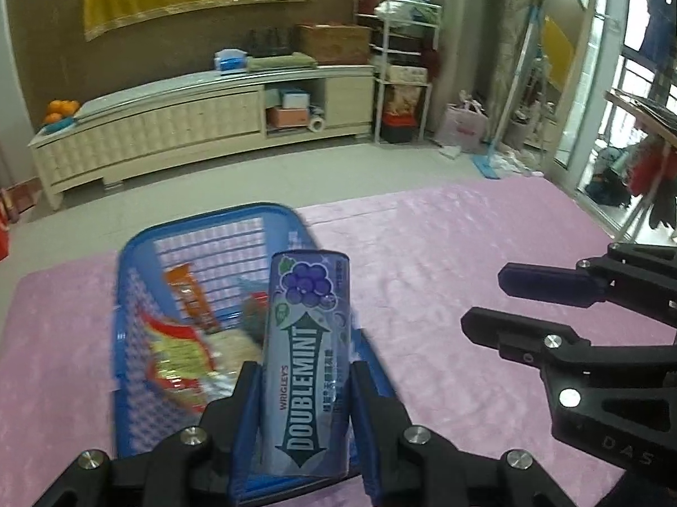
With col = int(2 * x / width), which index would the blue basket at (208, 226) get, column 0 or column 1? column 0
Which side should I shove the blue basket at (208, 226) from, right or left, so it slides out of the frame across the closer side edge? right
